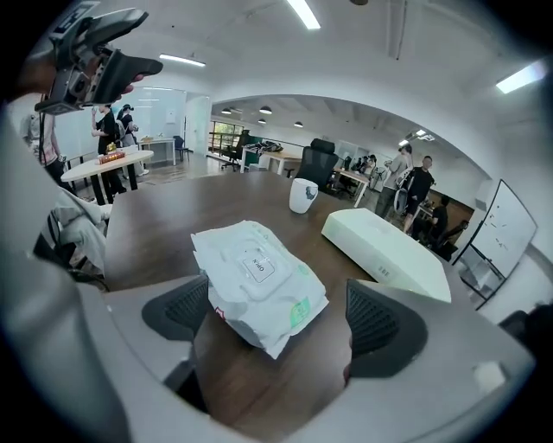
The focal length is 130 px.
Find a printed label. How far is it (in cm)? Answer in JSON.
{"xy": [257, 265], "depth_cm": 16.4}
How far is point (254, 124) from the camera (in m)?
4.688
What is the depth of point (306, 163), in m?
1.798
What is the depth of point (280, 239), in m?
0.283
